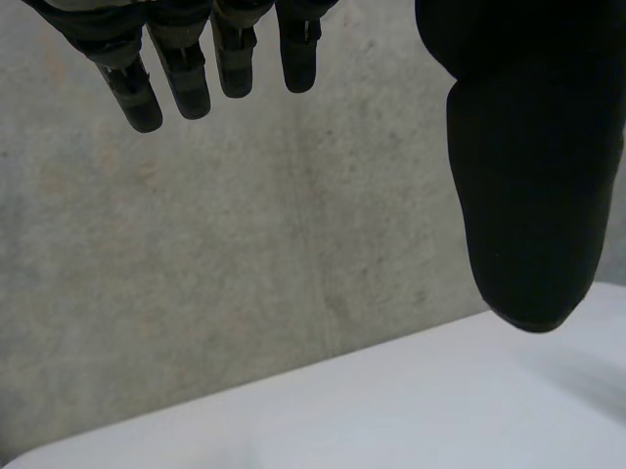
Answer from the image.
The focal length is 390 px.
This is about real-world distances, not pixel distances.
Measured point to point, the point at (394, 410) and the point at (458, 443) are 10.2 centimetres apart.
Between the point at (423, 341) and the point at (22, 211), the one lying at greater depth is the point at (423, 341).
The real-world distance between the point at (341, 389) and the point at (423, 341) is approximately 20.8 centimetres.
